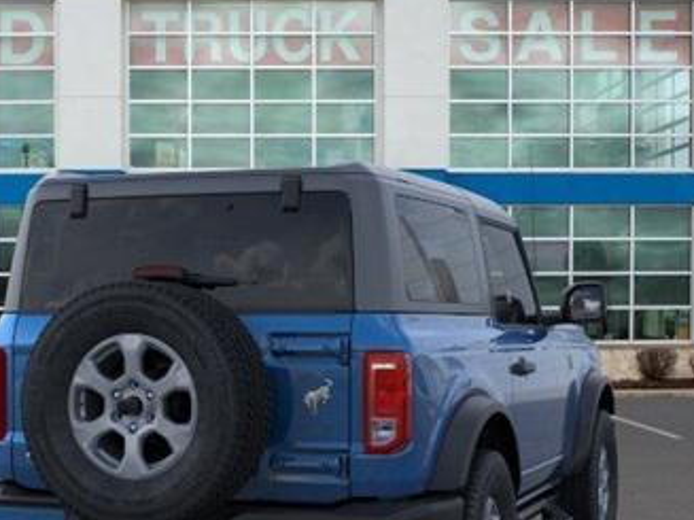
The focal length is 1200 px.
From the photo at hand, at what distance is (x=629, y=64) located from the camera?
84.4ft

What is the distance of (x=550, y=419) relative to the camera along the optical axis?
644cm

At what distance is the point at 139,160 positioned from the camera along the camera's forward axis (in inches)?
981

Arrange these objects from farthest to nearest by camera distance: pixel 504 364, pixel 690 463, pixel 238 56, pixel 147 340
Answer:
1. pixel 238 56
2. pixel 690 463
3. pixel 504 364
4. pixel 147 340

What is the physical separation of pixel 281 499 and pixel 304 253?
950mm

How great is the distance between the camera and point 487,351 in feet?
17.6

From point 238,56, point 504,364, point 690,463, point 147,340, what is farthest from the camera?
point 238,56

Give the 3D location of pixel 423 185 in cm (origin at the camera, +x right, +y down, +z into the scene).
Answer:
(33, -32, 530)

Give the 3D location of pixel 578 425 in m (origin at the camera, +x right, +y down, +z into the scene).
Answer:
(1.34, 0.97, 7.04)

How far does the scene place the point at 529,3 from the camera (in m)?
25.6

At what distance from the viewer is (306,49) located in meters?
25.0

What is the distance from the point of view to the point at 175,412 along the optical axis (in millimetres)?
4298

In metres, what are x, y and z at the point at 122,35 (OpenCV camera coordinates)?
(-4.60, -4.59, 24.45)

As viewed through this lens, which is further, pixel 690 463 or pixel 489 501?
pixel 690 463

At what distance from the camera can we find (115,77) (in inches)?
953

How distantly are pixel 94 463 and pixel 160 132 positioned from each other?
69.1ft

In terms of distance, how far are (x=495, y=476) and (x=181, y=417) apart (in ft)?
4.88

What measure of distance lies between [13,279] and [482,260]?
2.25 m

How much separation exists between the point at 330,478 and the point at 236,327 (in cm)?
67

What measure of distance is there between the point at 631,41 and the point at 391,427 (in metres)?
22.6

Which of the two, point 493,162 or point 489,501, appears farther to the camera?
point 493,162

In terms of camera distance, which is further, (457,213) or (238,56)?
(238,56)

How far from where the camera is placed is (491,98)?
25.6m
